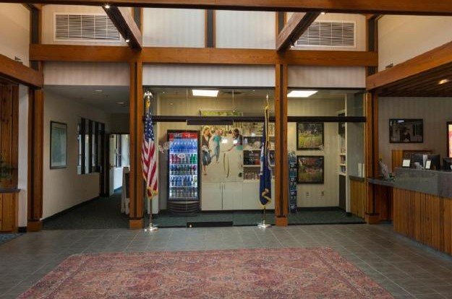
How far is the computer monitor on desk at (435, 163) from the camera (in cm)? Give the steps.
Endpoints: (434, 154), (434, 170)
Physical size ≈ 28.2 cm
Size in pixels = 170 − 154 = 16 px
Focal length ≈ 330 px
Depth = focal length × physical size / size in pixels = 330 × 28.2 / 16 = 581.6 cm
